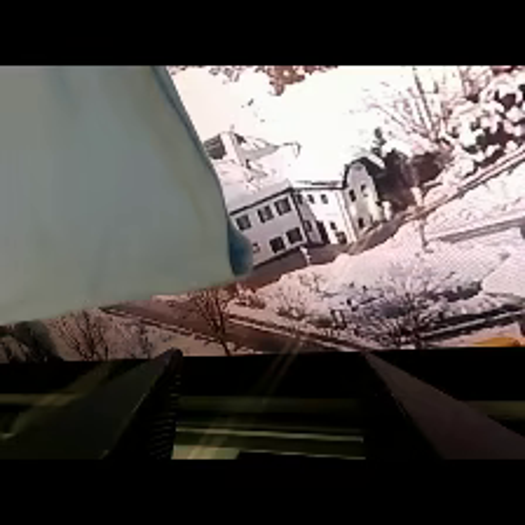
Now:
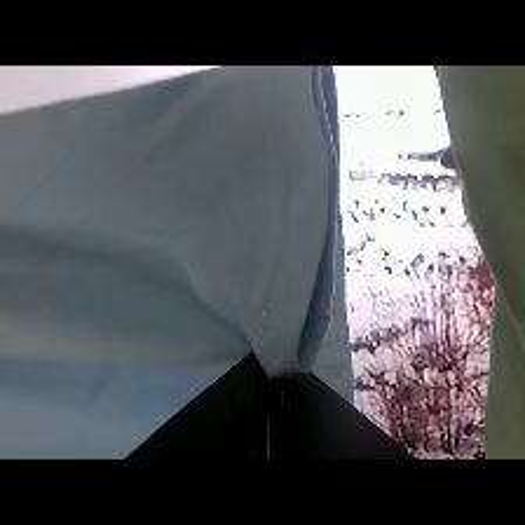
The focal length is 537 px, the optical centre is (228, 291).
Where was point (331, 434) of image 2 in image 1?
on the gripper
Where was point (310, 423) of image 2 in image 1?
on the gripper
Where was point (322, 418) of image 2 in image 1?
on the gripper
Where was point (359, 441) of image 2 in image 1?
on the gripper
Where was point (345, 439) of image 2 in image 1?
on the gripper
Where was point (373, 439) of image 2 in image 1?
on the gripper
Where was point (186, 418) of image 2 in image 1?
on the gripper
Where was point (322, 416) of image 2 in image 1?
on the gripper
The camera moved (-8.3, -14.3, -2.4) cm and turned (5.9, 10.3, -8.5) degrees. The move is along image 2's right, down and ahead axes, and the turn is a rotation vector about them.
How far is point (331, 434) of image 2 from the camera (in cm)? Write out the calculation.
Same point in image 1: it moves with the camera, so can't triangulate
Depth by eye: about 10.6 cm
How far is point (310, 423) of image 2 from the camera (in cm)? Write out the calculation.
Same point in image 1: it moves with the camera, so can't triangulate
Depth by eye: about 11.5 cm
